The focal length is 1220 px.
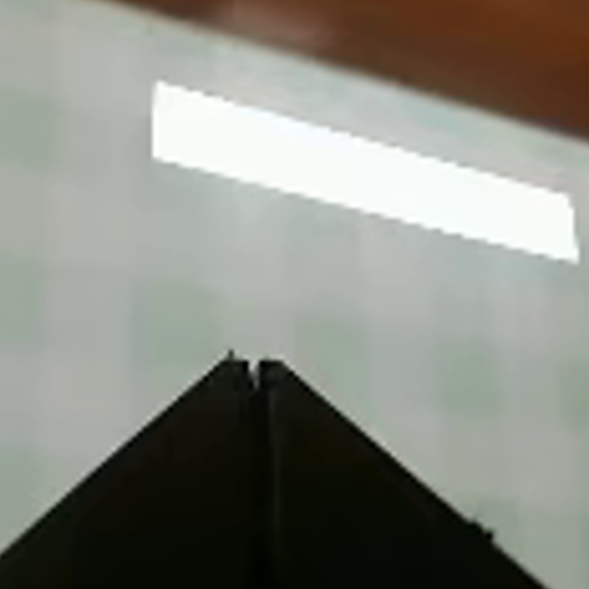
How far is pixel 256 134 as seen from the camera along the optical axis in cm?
57.2

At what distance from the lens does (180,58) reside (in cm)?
56.7

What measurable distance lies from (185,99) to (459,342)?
6.83 inches

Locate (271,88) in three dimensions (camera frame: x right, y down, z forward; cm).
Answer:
(-1.1, -9.9, 58.5)

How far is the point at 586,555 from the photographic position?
1.890ft

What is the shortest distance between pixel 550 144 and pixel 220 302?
0.780 feet

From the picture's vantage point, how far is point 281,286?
54.5 centimetres

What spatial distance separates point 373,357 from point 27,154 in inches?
7.02

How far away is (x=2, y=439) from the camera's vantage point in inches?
18.12

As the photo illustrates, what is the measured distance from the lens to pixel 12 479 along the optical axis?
17.99 inches

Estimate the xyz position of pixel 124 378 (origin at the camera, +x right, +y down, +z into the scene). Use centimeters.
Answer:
(-6.8, 3.4, 49.3)

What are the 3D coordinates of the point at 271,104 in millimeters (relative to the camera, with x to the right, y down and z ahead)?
(-11, -91, 581)

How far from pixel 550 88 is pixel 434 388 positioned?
8.77 inches

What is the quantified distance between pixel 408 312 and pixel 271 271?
0.07m

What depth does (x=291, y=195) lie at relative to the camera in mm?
567

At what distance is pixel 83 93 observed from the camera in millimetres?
532

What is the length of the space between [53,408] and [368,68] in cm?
26.2

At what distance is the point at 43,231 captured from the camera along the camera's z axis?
498 millimetres
